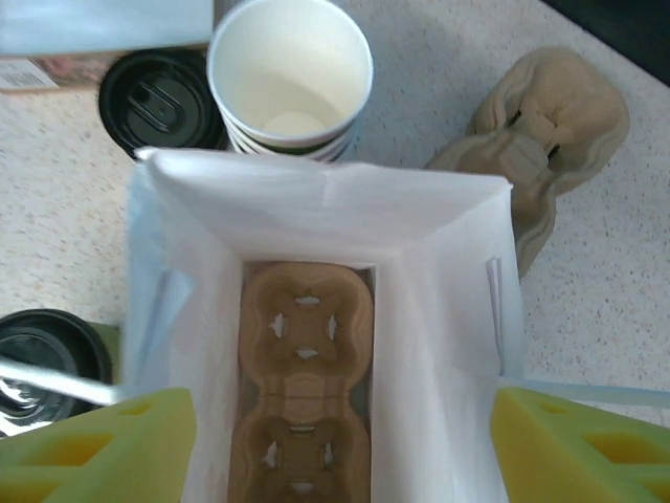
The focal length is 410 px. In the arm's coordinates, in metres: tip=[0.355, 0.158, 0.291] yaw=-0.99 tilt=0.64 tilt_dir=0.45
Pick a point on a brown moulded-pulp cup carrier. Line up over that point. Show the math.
Brown moulded-pulp cup carrier: pixel (305, 367)
Going straight down, the gripper lands at: (311, 351)
Error right in the image ≈ -0.005 m
Error up in the image ≈ -0.011 m
Image right, in the arm's axes = (cos(yaw), sin(yaw)) = (cos(-0.99), sin(-0.99)) = (0.549, -0.836)
Image up, in the arm's axes = (-sin(yaw), cos(yaw)) = (0.836, 0.549)
Move = error right × image right + error up × image up = -0.005 × (0.549, -0.836) + (-0.011) × (0.836, 0.549) = (-0.012, -0.002) m
Goal = tip + move = (0.355, 0.158) + (-0.012, -0.002) = (0.343, 0.156) m
Distance to move = √((-0.012)² + (-0.002)²) = 0.012 m
Lined up already (within 0.02 m)? 0.012 < 0.02, so yes
